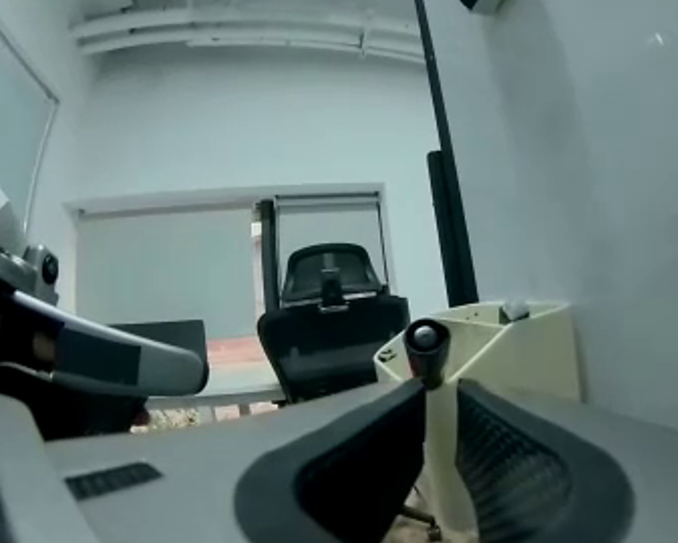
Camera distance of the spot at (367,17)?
About 167.6 centimeters

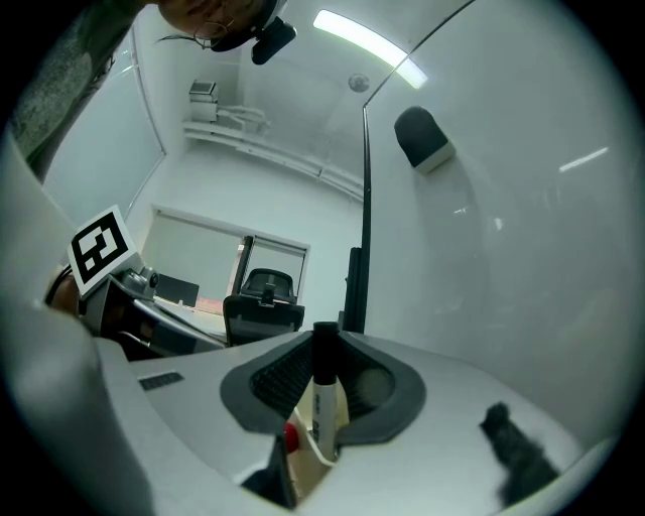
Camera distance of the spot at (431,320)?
About 11.9 centimeters

